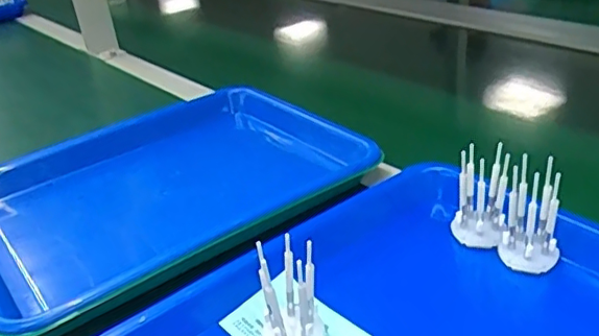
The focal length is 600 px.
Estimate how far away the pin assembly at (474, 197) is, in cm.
43.6
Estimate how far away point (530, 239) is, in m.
0.389
